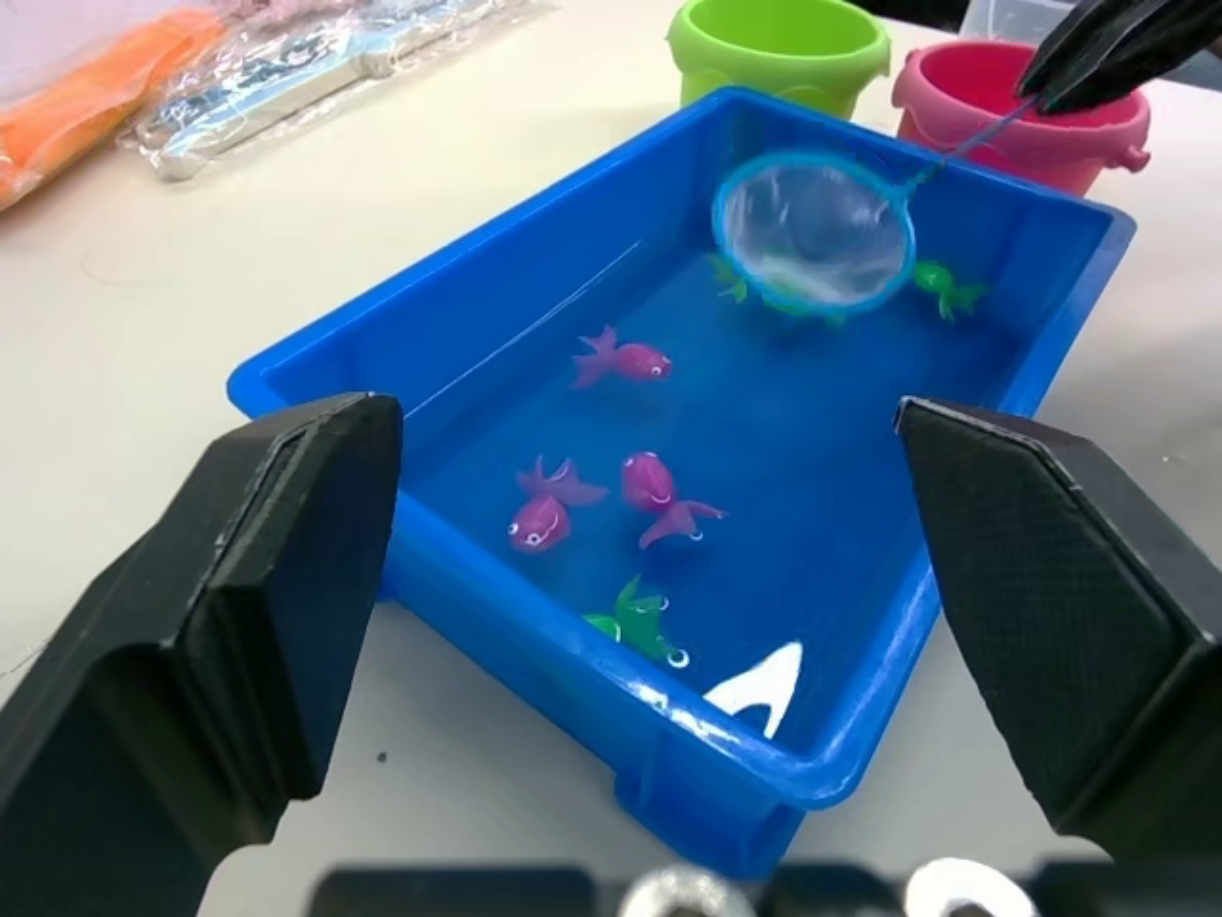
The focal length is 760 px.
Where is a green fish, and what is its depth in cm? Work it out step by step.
Position in the image: (634, 625)
Opposite edges: (615, 601), (688, 662)
Size in the image = √((688 - 615)² + (662 - 601)²) = 95 px
True size ≈ 2.8 cm
Distance from the camera = focal length · true size / size in the image = 760 · 2.8 / 95 = 22.4 cm
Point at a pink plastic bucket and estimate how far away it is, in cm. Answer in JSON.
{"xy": [1062, 151], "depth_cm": 32.7}
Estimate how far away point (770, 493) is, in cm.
26.1
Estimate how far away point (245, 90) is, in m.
0.46
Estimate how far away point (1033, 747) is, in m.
0.07
